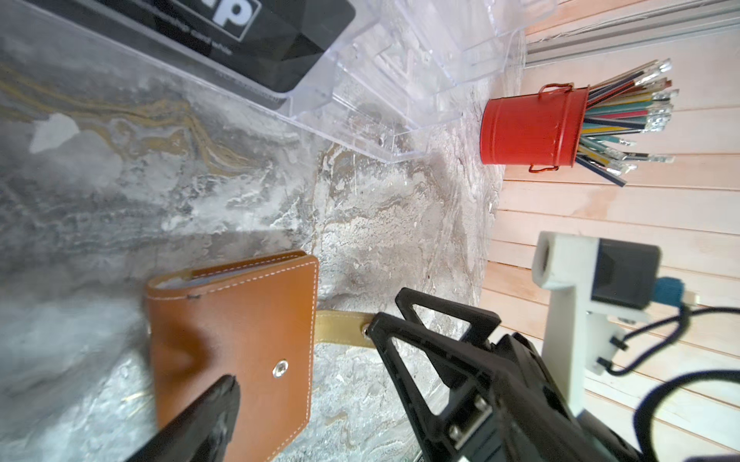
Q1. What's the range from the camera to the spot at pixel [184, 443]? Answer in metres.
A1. Approx. 0.067 metres.

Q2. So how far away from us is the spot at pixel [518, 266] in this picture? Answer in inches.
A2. Approx. 23.7 inches.

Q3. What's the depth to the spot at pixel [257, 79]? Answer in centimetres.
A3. Approx. 10.6 centimetres.

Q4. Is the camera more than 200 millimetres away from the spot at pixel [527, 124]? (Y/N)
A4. Y.

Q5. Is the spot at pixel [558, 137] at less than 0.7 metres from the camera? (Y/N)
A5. Y.

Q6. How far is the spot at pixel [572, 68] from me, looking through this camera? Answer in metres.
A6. Approx. 0.546 metres.

